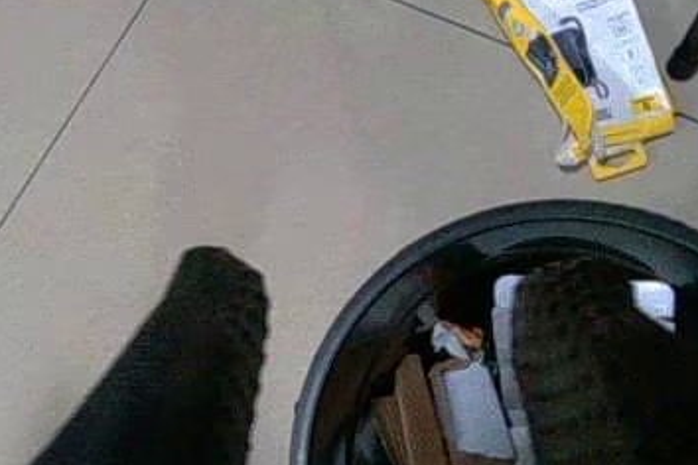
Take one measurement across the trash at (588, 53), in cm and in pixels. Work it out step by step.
True span ~ 9.1 cm
Edges: (533, 73), (644, 33)
Span in the image = sqrt((644 - 533)**2 + (73 - 33)**2) = 118 px
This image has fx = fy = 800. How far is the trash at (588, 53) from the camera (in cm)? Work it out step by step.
Distance from the camera = focal length * true span / span in the image = 800 * 9.1 / 118 = 61.7 cm
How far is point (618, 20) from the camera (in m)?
0.623
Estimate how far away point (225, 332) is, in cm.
8.1
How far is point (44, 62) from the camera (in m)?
0.760
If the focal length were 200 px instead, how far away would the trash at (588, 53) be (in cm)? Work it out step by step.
Distance from the camera = focal length * true span / span in the image = 200 * 9.1 / 118 = 15.4 cm
